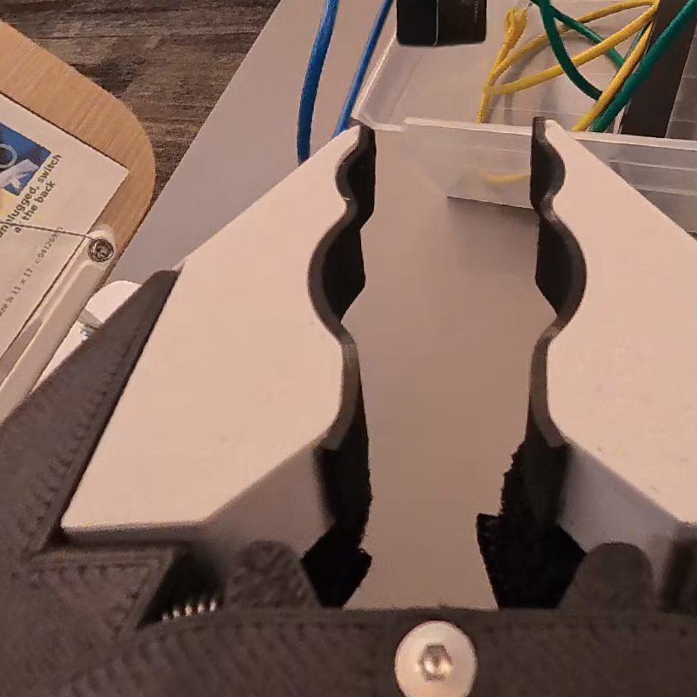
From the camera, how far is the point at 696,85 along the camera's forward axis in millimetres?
372

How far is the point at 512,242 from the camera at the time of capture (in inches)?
15.94

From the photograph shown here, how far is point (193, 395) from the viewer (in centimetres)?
8.3

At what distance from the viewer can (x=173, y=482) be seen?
0.248 ft

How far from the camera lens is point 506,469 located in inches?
14.25

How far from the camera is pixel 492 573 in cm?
34.8

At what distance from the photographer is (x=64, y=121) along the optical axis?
0.36m

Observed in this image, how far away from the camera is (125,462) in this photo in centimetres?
7.8

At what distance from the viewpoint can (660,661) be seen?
5.4 centimetres
